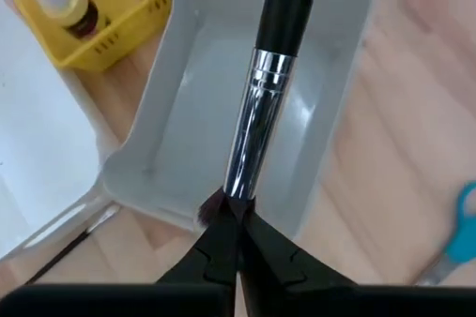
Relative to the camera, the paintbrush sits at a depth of 8.5 cm.
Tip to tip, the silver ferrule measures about 4.5 cm.
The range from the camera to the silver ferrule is 10.0 cm.
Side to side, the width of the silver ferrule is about 1.0 cm.
